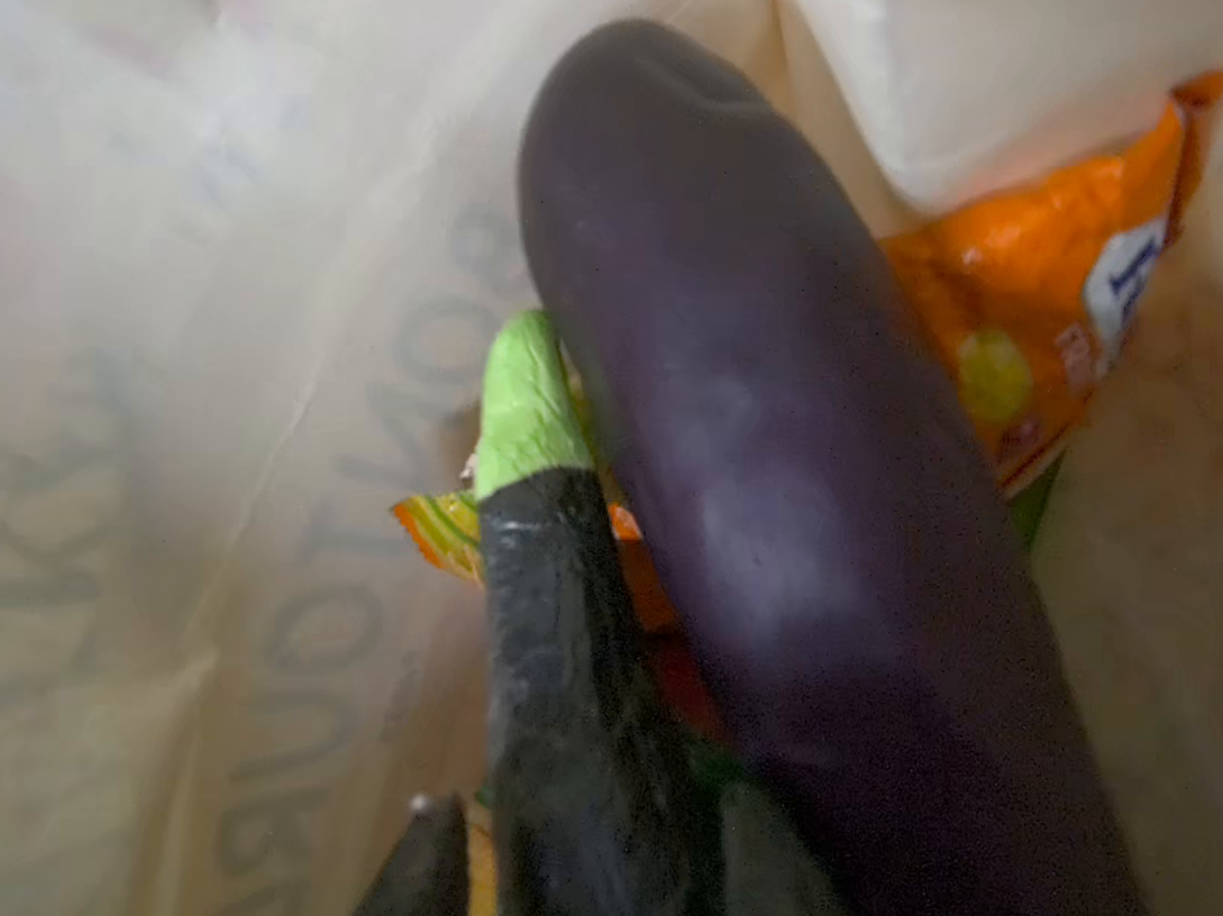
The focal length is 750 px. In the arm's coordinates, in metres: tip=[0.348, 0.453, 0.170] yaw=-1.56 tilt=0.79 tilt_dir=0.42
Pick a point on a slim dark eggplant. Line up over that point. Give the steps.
Slim dark eggplant: at (572, 668)
Spot straight below the gripper: (589, 832)
Offset right in the picture ≈ 0.003 m
Offset up in the picture ≈ 0.019 m
Picture right, in the arm's axes = (cos(yaw), sin(yaw)) = (cos(-1.56), sin(-1.56)) = (0.011, -1.000)
Picture up, in the arm's axes = (-sin(yaw), cos(yaw)) = (1.000, 0.011)
Move = offset right × picture right + offset up × picture up = 0.003 × (0.011, -1.000) + 0.019 × (1.000, 0.011) = (0.019, -0.003) m
New position = tip + move = (0.348, 0.453) + (0.019, -0.003) = (0.367, 0.450) m
Length of the move = √(0.019² + (-0.003)²) = 0.019 m
Already lined up (within 0.02 m)? 0.019 < 0.02, so yes
